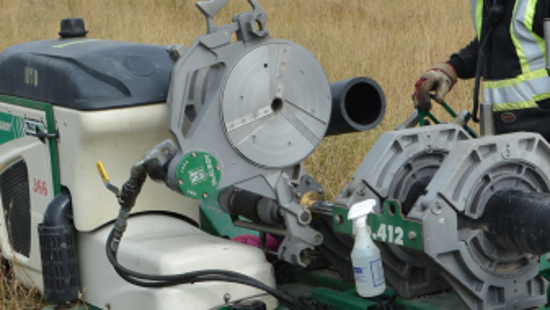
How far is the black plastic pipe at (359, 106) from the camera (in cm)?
384.8
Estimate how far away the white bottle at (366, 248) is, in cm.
299.4
